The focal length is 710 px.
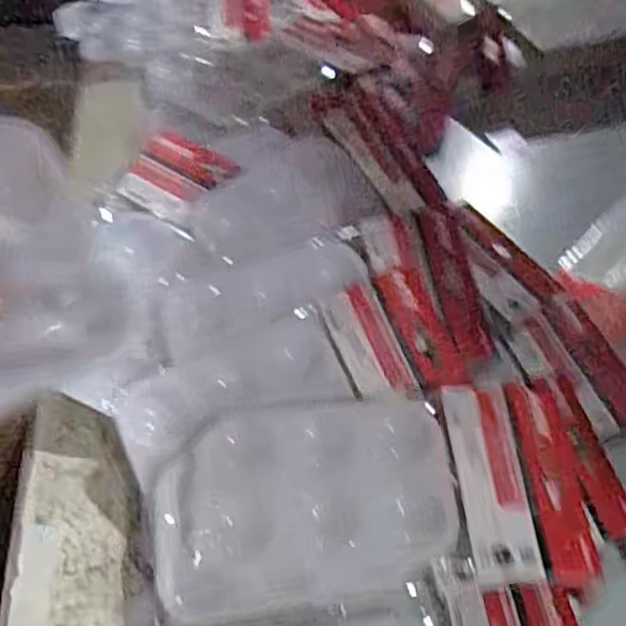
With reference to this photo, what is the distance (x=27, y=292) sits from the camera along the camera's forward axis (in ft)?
0.805

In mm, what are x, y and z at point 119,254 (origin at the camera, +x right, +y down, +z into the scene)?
(-117, -34, 436)

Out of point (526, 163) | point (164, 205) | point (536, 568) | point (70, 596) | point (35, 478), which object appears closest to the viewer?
point (536, 568)

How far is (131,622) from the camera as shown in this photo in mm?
356

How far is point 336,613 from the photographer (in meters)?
0.322

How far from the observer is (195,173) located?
477 millimetres

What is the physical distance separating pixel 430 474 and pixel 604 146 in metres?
0.434

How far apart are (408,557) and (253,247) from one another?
0.681 feet

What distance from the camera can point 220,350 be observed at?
1.326ft

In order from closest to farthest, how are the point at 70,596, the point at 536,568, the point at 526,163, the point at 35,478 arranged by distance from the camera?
the point at 536,568, the point at 70,596, the point at 35,478, the point at 526,163

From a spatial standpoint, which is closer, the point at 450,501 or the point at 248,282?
the point at 450,501

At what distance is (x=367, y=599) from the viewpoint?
323 millimetres

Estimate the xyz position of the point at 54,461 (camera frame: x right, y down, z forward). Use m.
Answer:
(-0.153, 0.089, 0.426)

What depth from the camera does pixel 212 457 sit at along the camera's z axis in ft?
1.209

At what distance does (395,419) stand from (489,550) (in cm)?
8.0

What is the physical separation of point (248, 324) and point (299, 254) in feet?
0.179

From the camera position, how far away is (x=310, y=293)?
1.374ft

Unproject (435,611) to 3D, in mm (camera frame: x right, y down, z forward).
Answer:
(56, 138, 320)

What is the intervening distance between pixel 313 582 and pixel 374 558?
31 mm

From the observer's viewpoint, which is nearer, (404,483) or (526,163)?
(404,483)

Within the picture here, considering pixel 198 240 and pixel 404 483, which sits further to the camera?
pixel 198 240

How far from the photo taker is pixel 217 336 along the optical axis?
408mm

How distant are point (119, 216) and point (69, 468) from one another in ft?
0.519
